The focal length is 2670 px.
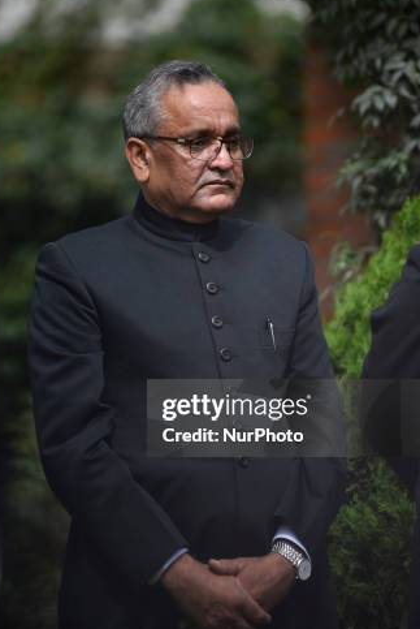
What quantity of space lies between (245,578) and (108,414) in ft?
1.41

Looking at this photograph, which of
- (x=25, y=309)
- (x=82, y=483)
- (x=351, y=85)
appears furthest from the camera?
(x=25, y=309)

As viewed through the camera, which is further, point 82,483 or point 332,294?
point 332,294

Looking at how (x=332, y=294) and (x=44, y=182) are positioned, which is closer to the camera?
(x=332, y=294)

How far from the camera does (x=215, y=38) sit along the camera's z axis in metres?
20.9

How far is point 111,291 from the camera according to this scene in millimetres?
5511

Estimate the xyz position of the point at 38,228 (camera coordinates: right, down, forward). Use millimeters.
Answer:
(-1218, -609, 18931)

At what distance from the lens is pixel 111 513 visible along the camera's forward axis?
5282 millimetres

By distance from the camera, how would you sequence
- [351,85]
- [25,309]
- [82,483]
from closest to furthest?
[82,483] → [351,85] → [25,309]

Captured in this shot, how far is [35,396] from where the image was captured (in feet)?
17.7

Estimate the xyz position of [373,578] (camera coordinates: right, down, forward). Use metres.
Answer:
(0.43, 0.69, 6.98)

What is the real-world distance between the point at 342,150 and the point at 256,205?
10384 mm

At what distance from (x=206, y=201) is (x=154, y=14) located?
1615 cm

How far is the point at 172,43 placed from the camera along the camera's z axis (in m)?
21.1

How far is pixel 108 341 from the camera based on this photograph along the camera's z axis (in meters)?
5.48

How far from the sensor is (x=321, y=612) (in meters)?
5.70

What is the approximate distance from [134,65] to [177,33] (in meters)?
0.46

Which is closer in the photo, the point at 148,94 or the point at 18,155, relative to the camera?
the point at 148,94

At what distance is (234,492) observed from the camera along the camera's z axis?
216 inches

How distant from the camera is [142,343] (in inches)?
215

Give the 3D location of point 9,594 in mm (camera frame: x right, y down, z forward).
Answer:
(-682, 952, 9096)

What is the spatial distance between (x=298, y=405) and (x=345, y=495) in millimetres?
873

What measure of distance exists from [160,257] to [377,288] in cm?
170
